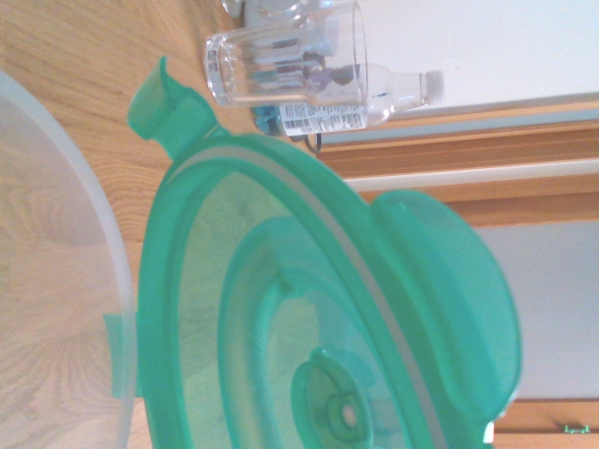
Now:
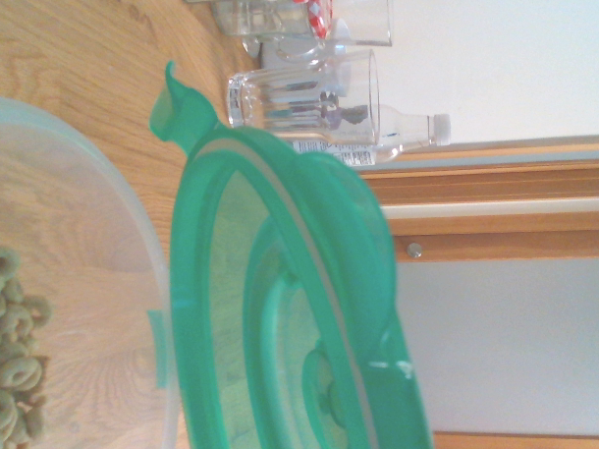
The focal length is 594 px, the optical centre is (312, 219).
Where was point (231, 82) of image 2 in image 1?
[209, 43]
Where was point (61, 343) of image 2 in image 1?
[15, 324]
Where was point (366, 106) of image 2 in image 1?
[353, 65]
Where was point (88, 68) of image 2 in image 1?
[37, 24]
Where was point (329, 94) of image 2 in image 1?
[312, 53]
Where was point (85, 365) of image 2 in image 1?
[45, 347]
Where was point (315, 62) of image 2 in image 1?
[297, 17]
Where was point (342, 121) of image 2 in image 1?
[329, 82]
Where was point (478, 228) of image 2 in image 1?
[482, 194]
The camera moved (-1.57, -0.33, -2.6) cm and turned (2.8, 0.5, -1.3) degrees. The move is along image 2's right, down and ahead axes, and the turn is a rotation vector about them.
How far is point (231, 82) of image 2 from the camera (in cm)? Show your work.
Same point in image 1: (209, 43)
Lens distortion: small
Corrected for the turn = (209, 43) rotated by (-2.8, -0.5, 1.3) degrees = (209, 72)
Shift in x = 209 - 231 = -22 px
Pixels from centre = 209 - 312 = -103 px
Depth = (focal length · move right - pixels from centre · move ahead) / shift = (594 · (-1.57) - (-103) · (-2.6)) / (-22) = (-932.58 - 267.8) / (-22) = -1200.38 / (-22) = 54.6 cm
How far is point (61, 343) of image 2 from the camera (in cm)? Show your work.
Same point in image 1: (15, 324)
Lens distortion: small
Corrected for the turn = (15, 324) rotated by (-2.8, -0.5, 1.3) degrees = (3, 348)
Shift in x = 3 - 61 = -58 px
Pixels from centre = 3 - 312 = -309 px
Depth = (focal length · move right - pixels from centre · move ahead) / shift = (594 · (-1.57) - (-309) · (-2.6)) / (-58) = (-932.58 - 803.4) / (-58) = -1735.98 / (-58) = 29.9 cm
